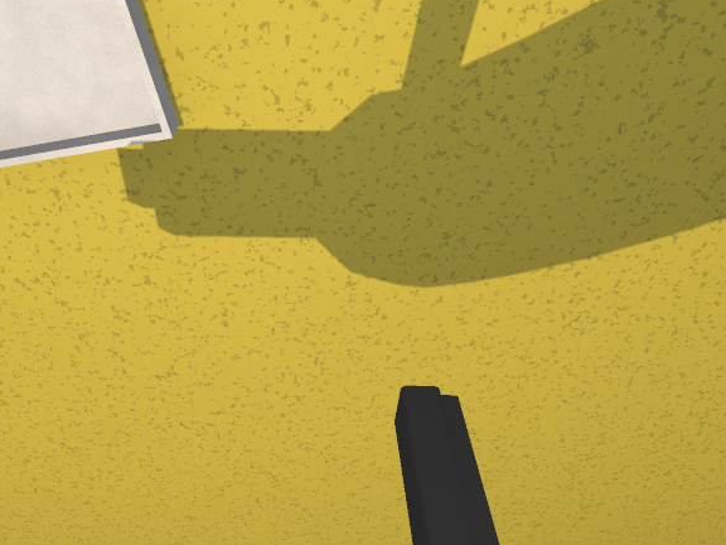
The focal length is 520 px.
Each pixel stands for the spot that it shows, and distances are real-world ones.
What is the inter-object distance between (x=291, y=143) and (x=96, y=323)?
0.145m

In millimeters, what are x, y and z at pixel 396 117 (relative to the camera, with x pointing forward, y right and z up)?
(212, 13, 62)

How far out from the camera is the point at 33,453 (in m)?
0.325

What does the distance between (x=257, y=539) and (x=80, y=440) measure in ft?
0.560

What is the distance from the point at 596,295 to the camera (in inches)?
11.04

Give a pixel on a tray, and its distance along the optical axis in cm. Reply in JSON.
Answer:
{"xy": [1, 62], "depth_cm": 18.0}

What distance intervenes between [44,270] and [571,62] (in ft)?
0.810

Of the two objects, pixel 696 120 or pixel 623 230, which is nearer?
pixel 696 120

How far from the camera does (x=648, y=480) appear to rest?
0.392 m

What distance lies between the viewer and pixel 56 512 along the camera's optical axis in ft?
1.215

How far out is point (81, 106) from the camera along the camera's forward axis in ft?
0.631

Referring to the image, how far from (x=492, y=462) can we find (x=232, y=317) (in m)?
0.212

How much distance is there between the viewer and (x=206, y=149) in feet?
0.694

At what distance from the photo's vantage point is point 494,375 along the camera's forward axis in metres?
0.312

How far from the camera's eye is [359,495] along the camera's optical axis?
1.251 ft

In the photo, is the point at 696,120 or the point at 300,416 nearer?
the point at 696,120

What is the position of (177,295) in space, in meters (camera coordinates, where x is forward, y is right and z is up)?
(0.256, -0.094, -0.012)
